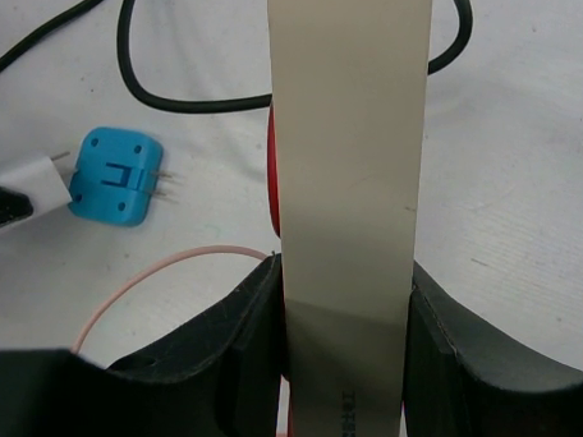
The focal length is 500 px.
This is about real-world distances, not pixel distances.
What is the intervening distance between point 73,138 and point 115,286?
0.12 meters

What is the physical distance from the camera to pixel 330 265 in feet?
0.34

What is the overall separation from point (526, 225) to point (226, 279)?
0.605 feet

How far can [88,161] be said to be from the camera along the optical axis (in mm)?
358

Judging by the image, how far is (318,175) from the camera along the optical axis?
9.5 centimetres

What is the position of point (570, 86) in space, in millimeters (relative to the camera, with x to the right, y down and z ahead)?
(164, -78, 277)

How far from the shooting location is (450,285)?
0.28m

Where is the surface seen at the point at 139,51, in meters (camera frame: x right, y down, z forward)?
(-0.111, -0.124, 0.383)

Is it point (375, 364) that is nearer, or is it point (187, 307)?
point (375, 364)

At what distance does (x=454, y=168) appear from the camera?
291mm

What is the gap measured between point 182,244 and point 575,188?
0.24 metres

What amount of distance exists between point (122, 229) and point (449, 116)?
0.757 feet

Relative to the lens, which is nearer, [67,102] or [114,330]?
[114,330]

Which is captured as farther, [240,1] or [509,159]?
[240,1]

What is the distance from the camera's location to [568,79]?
0.911 feet

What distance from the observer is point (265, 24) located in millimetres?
352

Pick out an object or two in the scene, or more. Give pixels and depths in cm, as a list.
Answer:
- long cream socket strip (349, 86): 8.7 cm

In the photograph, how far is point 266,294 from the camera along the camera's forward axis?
0.11m
